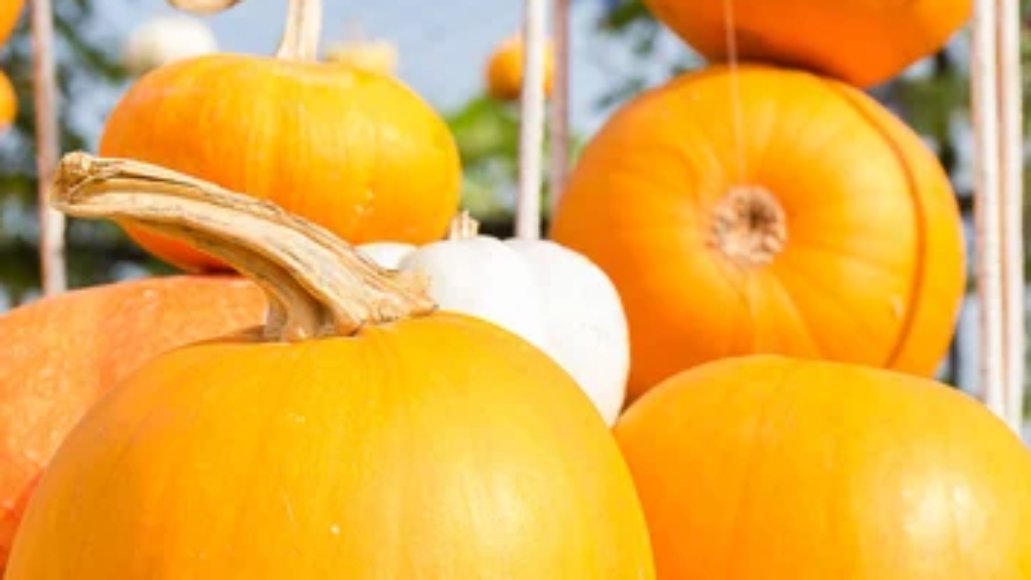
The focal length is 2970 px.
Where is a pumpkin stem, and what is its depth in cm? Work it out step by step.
Position in the image: (247, 244)
Opposite edges: (60, 165), (426, 314)
Size in pixels = sqrt((426 - 60)**2 + (314 - 165)**2) = 395 px
Real size ~ 13.4 cm
Distance = focal length * real size / size in pixels = 2970 * 13.4 / 395 = 100.8 cm
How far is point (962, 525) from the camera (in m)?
1.150
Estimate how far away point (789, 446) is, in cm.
115.6
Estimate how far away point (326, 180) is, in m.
1.287
